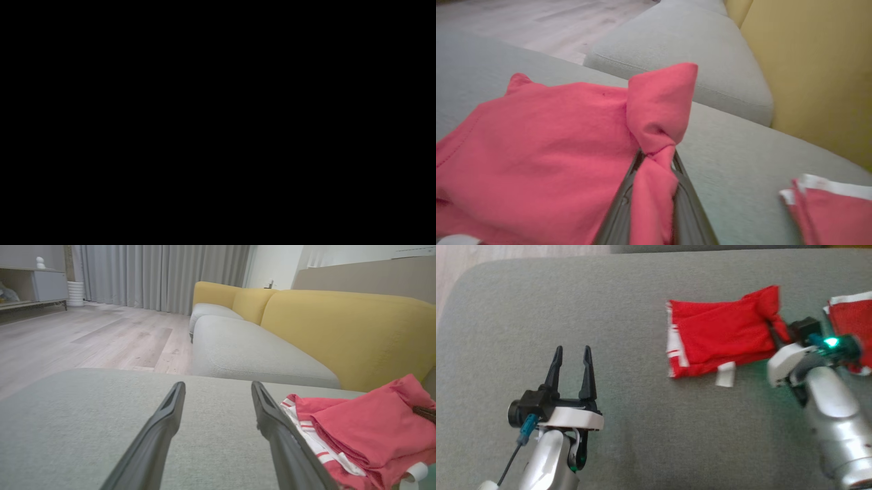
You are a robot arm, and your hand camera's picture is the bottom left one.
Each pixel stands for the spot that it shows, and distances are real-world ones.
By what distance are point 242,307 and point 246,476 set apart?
2194 millimetres

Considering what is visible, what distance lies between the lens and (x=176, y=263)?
3057mm

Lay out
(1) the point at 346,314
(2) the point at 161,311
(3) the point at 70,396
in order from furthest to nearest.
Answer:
(2) the point at 161,311 → (1) the point at 346,314 → (3) the point at 70,396

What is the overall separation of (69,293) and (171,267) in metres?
1.707

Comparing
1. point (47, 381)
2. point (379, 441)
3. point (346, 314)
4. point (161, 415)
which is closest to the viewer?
point (161, 415)

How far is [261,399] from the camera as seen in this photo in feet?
0.305

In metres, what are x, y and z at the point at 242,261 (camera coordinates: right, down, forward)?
(0.483, -2.224, 3.212)

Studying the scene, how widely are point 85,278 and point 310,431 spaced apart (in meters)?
4.105

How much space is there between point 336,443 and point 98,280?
4038mm

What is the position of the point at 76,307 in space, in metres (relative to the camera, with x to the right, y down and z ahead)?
(-2.141, -1.025, 2.437)

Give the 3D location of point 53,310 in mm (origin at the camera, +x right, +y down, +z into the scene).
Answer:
(-2151, -846, 2076)

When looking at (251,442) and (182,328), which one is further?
(182,328)

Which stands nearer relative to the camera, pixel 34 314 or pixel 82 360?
pixel 82 360

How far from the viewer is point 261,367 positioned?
580mm

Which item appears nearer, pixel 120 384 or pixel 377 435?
pixel 377 435

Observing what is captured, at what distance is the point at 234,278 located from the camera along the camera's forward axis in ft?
10.903

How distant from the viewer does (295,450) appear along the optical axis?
6.6 centimetres

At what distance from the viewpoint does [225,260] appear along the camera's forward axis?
3.152 meters

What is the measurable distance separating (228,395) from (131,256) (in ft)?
12.127

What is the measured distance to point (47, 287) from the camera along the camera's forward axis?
1.776 m

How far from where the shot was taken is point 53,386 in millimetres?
280

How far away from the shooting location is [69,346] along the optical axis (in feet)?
4.068

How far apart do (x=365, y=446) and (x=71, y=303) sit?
3.391 meters
